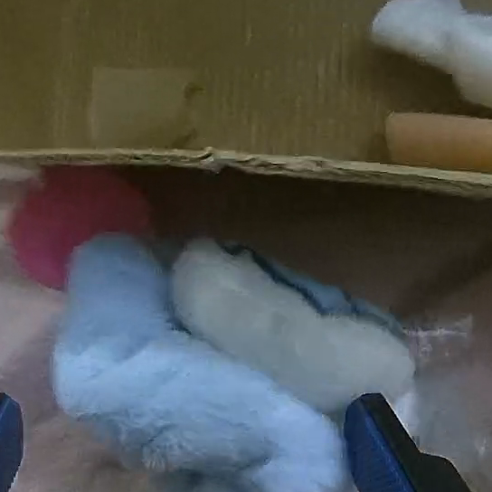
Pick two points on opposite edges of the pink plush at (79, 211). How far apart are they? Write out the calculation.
True size ≈ 4.5 cm
Endpoints: (14, 253), (128, 180)
Apparent size = √((128 − 14)² + (253 − 180)²) = 135 px
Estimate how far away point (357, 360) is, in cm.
11.1
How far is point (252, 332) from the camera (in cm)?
11.6
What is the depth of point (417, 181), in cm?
8.7
